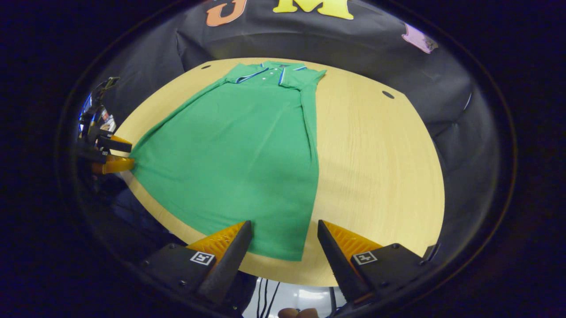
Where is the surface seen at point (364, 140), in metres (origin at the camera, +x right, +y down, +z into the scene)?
(0.150, -0.046, 0.231)

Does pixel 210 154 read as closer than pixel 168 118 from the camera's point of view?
Yes

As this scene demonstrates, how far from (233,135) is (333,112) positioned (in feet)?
0.669

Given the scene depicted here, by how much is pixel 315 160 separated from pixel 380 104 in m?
0.331

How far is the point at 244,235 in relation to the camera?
11.9 cm

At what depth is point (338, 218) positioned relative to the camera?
159 mm

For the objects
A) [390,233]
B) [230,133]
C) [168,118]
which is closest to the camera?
[390,233]

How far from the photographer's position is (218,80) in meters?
0.341

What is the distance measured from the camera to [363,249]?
75 millimetres

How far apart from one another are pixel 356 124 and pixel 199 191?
1.015 feet

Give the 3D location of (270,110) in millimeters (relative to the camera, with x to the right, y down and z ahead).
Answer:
(-25, -117, 262)

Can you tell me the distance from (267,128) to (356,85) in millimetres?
395

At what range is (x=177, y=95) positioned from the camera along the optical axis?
327 mm

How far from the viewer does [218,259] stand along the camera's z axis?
0.066 meters

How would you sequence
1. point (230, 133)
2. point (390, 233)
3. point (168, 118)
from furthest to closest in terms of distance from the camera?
point (168, 118), point (230, 133), point (390, 233)

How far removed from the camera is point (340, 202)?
0.559 ft

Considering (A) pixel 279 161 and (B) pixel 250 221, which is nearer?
(B) pixel 250 221

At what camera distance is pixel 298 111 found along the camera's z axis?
0.261 metres

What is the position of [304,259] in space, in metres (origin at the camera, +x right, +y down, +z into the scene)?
(0.025, 0.129, 0.130)

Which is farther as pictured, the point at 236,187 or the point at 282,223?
the point at 236,187

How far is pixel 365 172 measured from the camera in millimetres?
195

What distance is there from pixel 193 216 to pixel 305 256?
0.155m
